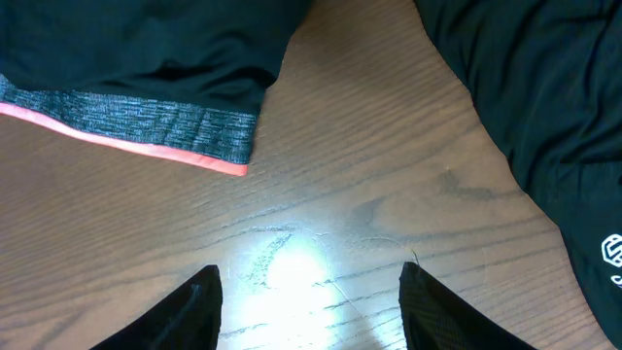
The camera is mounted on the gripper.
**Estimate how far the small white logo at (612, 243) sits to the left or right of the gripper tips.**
221 mm to the right

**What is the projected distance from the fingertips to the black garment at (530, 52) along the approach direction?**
about 167 mm

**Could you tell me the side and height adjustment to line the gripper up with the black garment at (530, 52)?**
157 mm to the right, then 58 mm up

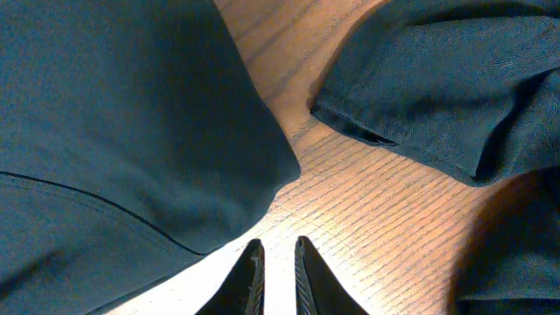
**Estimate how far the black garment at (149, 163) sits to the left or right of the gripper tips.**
63 mm to the left

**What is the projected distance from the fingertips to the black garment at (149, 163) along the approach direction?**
about 53 mm

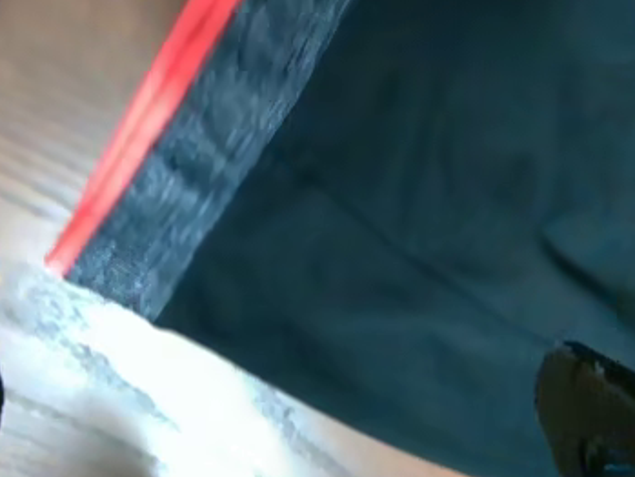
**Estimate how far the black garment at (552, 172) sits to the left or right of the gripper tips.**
115 mm to the right

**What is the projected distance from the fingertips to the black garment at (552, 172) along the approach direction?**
about 146 mm

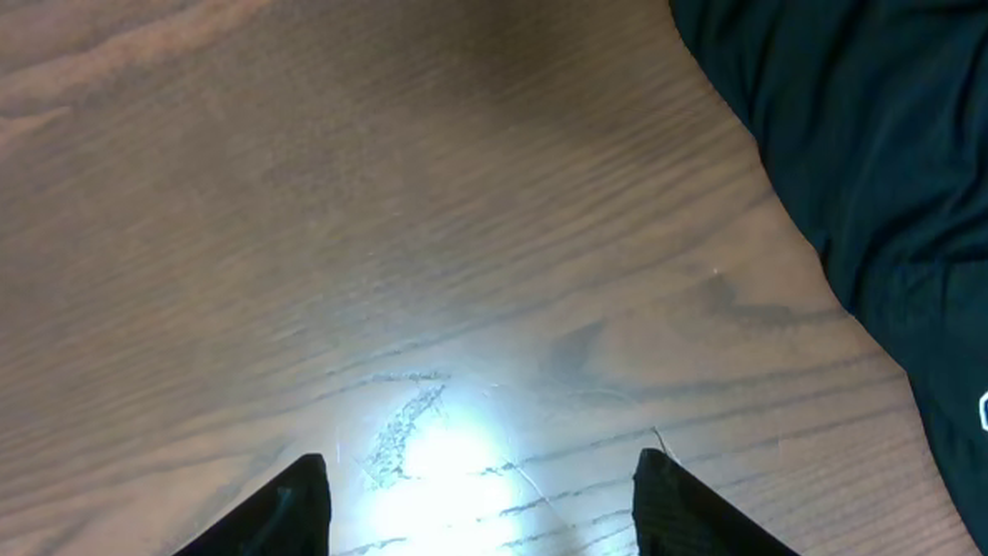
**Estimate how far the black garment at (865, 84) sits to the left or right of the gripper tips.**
158 mm to the right

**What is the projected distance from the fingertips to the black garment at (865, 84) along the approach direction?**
about 164 mm

